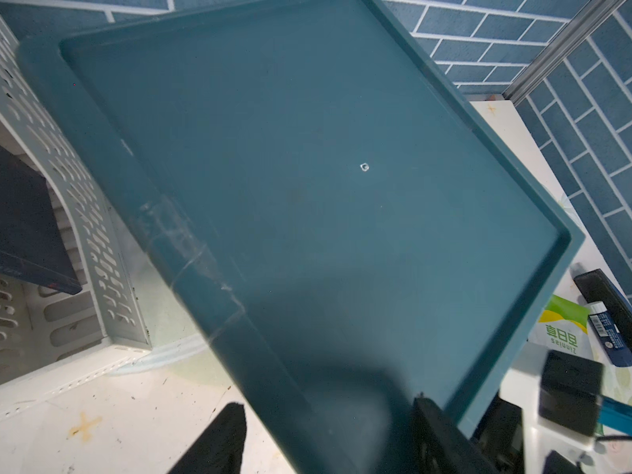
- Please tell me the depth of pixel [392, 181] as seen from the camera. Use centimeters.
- 13.2 centimeters
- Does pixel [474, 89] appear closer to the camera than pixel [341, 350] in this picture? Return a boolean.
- false
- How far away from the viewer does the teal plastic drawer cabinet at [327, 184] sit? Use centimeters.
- 12.1 centimeters
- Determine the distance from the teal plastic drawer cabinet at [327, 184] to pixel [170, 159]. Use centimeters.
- 6.2 centimeters
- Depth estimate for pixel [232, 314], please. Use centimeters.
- 8.3 centimeters
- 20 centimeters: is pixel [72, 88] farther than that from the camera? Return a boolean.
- false
